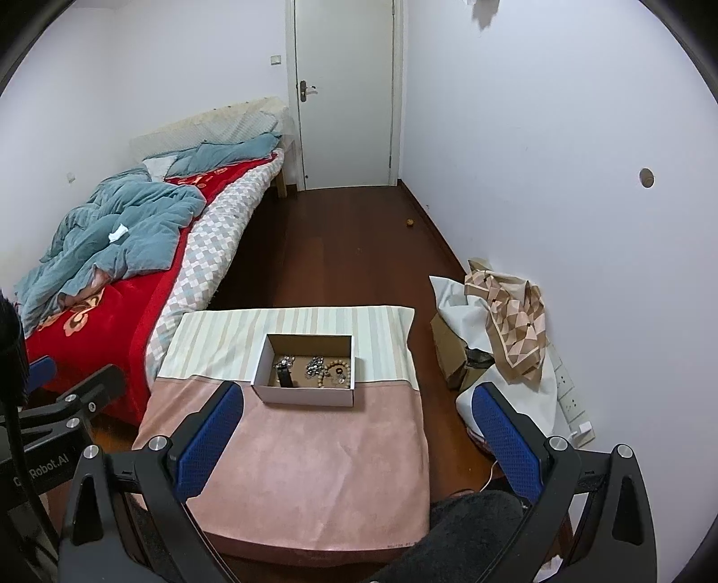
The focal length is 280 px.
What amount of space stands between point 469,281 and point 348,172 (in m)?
1.80

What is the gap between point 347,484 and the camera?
392mm

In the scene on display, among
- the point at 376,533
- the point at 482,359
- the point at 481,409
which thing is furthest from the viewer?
the point at 482,359

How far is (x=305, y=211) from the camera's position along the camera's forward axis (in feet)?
6.83

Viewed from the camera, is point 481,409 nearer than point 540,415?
Yes

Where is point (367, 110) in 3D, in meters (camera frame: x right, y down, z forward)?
(0.093, -1.651, 1.928)

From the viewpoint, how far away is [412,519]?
34.2 cm

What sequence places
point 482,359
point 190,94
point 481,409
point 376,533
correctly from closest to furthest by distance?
point 481,409
point 376,533
point 482,359
point 190,94

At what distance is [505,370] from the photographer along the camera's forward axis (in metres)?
0.78

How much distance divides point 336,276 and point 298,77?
1.73 metres

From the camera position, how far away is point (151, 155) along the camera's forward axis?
5.660 ft

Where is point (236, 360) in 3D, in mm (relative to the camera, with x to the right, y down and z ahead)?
(-267, 124, 567)

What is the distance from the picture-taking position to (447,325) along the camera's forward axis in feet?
3.29

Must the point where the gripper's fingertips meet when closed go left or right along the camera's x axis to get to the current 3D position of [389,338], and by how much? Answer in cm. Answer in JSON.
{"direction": "right", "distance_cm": 7.3}

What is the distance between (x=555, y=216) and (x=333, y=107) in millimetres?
2012

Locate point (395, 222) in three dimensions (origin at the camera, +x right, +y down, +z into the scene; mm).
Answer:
(282, -598, 1938)

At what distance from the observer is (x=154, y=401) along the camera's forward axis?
47.2 cm

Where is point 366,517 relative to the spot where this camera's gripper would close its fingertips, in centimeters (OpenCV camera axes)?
(1.5, 30.5, 22.0)

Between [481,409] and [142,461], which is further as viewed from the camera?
[481,409]

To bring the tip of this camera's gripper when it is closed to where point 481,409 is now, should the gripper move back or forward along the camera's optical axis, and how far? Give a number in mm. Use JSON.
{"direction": "back", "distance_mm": 30}

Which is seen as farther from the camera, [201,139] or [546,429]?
[201,139]

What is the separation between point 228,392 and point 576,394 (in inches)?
35.77

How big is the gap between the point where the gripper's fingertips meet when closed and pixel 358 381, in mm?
428

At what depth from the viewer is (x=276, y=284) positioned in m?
1.44

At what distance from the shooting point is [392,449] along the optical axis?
0.44 metres

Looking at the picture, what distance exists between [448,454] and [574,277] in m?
0.70

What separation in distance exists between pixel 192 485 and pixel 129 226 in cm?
122.4
